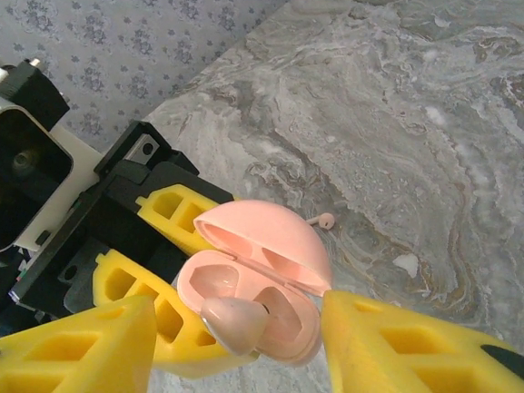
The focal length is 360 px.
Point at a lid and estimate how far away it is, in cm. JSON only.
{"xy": [261, 231], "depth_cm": 10.5}
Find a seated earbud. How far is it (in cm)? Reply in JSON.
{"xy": [236, 320], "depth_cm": 9.2}
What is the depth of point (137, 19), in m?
0.646
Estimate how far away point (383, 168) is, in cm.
37.1
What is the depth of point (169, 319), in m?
0.121
